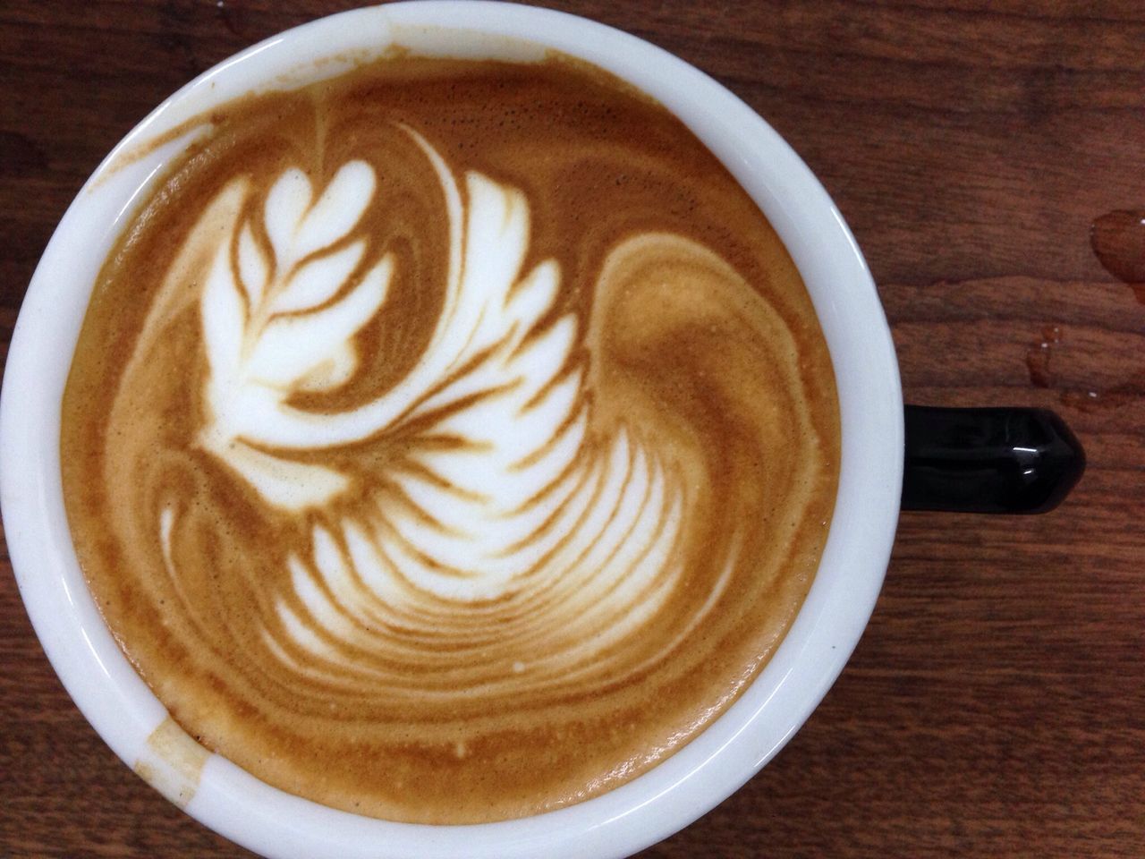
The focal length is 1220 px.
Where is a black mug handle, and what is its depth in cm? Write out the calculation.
Location: (988, 461)
Endpoints: (907, 461), (1083, 461)
Span in the image = 1083 - 907 = 176 px
Physical span ≈ 2.3 cm
Distance = focal length × physical span / span in the image = 1220 × 2.3 / 176 = 15.9 cm
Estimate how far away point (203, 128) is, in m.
0.164
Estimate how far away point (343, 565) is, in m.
0.167
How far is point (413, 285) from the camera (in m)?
0.167
